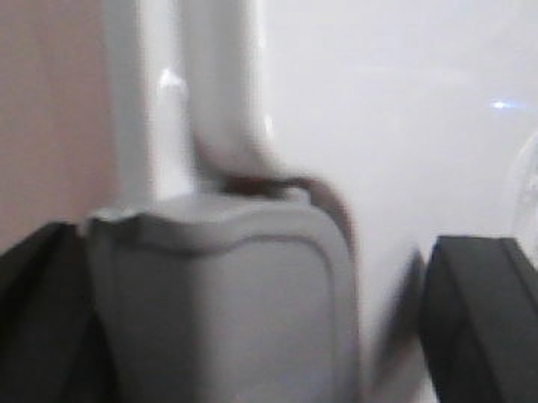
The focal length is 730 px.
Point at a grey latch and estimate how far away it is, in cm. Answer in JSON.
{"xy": [229, 351], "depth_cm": 8.5}
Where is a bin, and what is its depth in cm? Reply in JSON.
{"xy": [408, 20], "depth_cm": 11.0}
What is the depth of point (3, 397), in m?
0.076
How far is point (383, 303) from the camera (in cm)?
11.3
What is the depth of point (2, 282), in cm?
9.0
